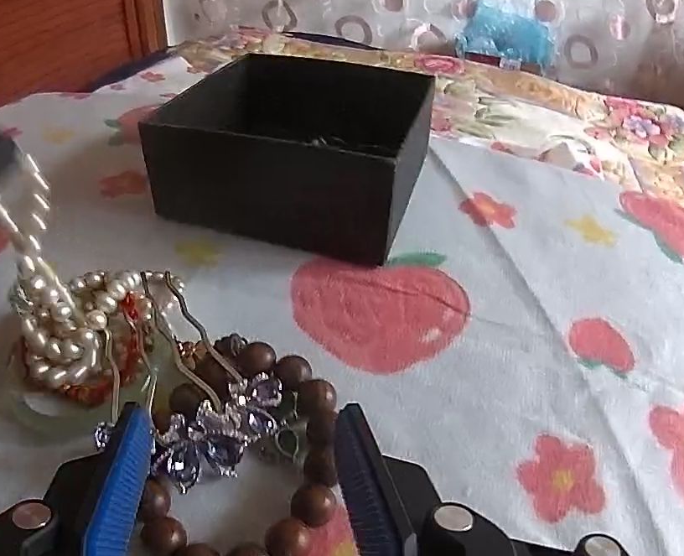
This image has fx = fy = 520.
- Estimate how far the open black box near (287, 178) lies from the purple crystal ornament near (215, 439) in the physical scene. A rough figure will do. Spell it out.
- five inches
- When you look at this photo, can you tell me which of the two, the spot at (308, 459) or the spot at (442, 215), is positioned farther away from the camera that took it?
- the spot at (442, 215)
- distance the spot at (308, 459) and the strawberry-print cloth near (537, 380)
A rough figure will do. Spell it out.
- four inches
